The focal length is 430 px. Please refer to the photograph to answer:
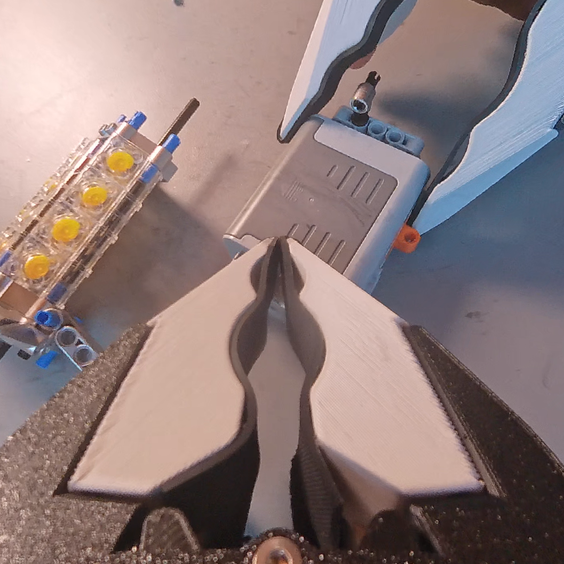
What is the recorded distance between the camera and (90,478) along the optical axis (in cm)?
6.5

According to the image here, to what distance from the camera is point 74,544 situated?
0.057m

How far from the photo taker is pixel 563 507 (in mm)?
61

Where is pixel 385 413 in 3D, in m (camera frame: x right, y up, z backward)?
(0.018, -0.023, -0.075)

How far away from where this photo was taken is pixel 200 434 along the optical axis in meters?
0.072

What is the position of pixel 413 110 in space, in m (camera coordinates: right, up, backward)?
(0.064, 0.083, -0.210)

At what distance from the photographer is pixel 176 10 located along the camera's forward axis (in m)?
0.247

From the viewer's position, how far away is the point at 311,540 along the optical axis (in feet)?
0.493

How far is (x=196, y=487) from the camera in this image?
6.5 centimetres

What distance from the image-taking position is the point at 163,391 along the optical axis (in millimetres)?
80

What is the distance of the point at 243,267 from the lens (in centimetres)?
11.8

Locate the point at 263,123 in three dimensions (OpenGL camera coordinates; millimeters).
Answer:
(-9, 78, -215)
